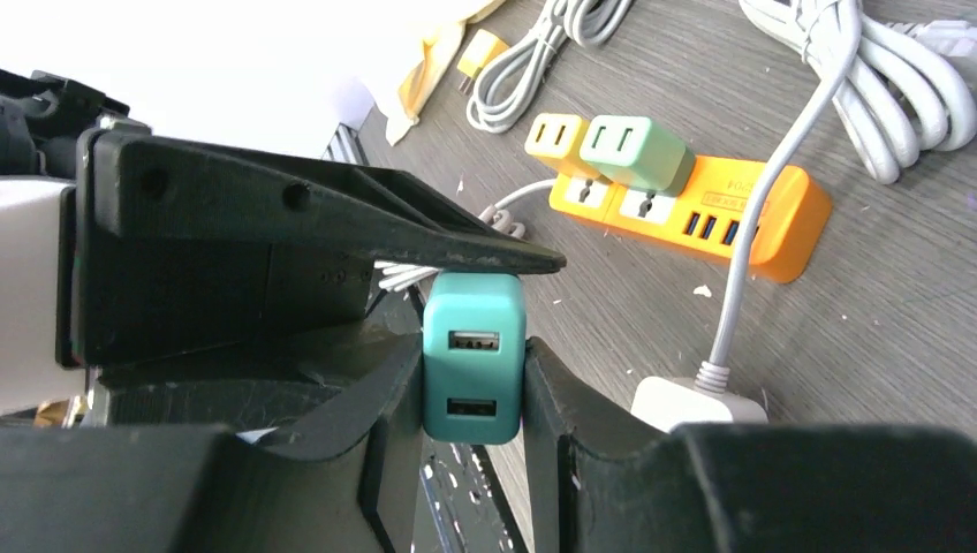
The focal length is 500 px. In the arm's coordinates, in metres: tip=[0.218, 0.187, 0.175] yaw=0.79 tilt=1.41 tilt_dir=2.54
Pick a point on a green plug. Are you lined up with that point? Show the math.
Green plug: at (637, 153)
Going straight down, the gripper lands at: (673, 404)
Gap right in the image ≈ 0.021 m (measured parallel to the ground, though from here the point appears left of the landing spot)
Gap up in the image ≈ 0.110 m
Image right, in the arm's axes = (cos(yaw), sin(yaw)) = (cos(0.79), sin(0.79)) = (0.704, 0.710)
Image up, in the arm's axes = (-sin(yaw), cos(yaw)) = (-0.710, 0.704)
Move = gap right · image right + gap up · image up = 0.021 · (0.704, 0.710) + 0.110 · (-0.710, 0.704) = (-0.063, 0.092) m
Goal = tip + move = (0.218, 0.187) + (-0.063, 0.092) = (0.155, 0.279) m
Distance to move = √((-0.063)² + 0.092²) = 0.112 m
Lined up (within 0.02 m)? 0.112 ≥ 0.02, so no
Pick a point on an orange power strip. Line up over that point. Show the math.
Orange power strip: at (766, 225)
Going straight down, the gripper lands at: (673, 404)
Gap right in the image ≈ 0.055 m
Gap up in the image ≈ 0.073 m
Image right, in the arm's axes = (cos(yaw), sin(yaw)) = (cos(0.79), sin(0.79)) = (0.704, 0.710)
Image up, in the arm's axes = (-sin(yaw), cos(yaw)) = (-0.710, 0.704)
Move = gap right · image right + gap up · image up = 0.055 · (0.704, 0.710) + 0.073 · (-0.710, 0.704) = (-0.013, 0.090) m
Goal = tip + move = (0.218, 0.187) + (-0.013, 0.090) = (0.205, 0.277) m
Distance to move = √((-0.013)² + 0.090²) = 0.091 m
Lined up already (within 0.02 m)? 0.091 ≥ 0.02, so no
